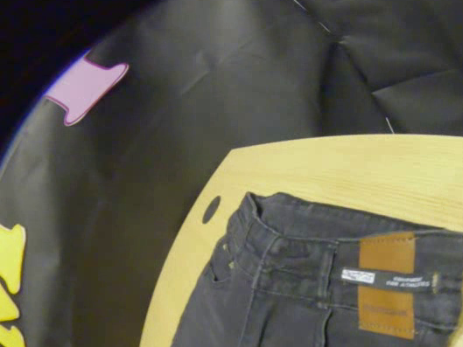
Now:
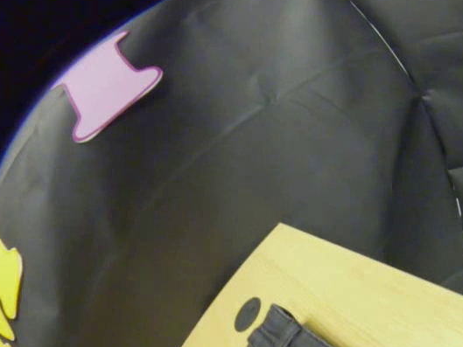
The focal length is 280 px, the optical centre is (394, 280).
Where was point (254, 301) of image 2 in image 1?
[216, 199]
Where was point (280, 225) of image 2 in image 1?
[233, 150]
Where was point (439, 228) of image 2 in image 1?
hidden
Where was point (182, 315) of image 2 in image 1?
[163, 237]
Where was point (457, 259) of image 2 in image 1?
hidden
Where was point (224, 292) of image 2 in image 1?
[195, 210]
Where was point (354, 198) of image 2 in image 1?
[288, 123]
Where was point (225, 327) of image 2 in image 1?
[197, 227]
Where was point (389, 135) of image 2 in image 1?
[311, 72]
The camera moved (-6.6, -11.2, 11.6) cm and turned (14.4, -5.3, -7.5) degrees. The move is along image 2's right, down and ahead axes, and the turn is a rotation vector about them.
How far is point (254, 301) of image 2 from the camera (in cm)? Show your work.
Same point in image 1: (216, 199)
Lens distortion: too large to triangulate
Depth by eye ≈ 32.2 cm
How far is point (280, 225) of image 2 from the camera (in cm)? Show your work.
Same point in image 1: (233, 150)
Lens distortion: too large to triangulate
Depth by eye ≈ 44.8 cm
